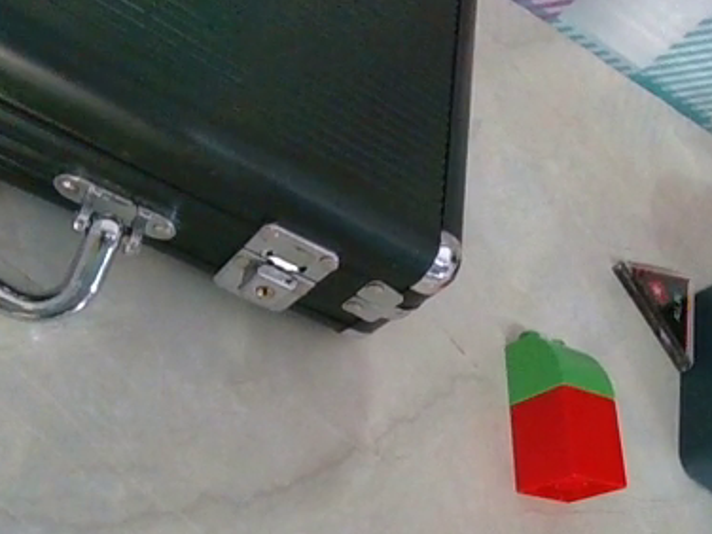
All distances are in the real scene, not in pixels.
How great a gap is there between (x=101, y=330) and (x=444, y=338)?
0.14 meters

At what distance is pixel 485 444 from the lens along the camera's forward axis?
0.30 metres

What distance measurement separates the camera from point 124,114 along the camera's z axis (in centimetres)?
19.7

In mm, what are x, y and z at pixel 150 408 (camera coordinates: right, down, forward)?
(-63, 44, 228)

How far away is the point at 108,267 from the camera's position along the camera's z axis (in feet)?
0.79

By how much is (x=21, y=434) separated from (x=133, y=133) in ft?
0.29

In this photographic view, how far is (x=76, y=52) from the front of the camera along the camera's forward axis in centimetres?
19.3

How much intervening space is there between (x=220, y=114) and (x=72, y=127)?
38 millimetres

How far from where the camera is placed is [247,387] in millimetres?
250

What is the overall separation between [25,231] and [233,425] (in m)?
0.09

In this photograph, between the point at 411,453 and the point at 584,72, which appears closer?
the point at 411,453

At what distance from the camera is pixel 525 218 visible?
384 mm

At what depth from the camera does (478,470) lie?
29.1 cm

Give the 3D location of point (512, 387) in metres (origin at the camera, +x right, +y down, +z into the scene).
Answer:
(0.068, 0.053, 0.319)

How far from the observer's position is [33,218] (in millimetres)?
234

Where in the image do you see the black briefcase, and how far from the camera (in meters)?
(163, 57), 0.207 meters

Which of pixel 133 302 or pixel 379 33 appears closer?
pixel 133 302

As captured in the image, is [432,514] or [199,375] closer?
[199,375]
